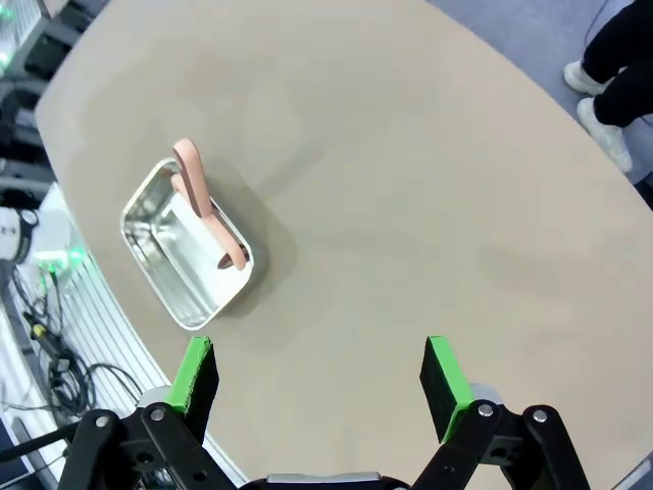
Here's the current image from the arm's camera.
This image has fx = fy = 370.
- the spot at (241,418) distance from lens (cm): 42.6
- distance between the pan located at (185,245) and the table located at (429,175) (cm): 31.1
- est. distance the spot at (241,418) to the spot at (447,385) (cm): 39.0
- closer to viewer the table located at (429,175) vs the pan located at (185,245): table
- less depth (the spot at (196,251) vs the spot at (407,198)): spot at (407,198)
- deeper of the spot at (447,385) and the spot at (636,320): spot at (636,320)
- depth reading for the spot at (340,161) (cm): 40.3
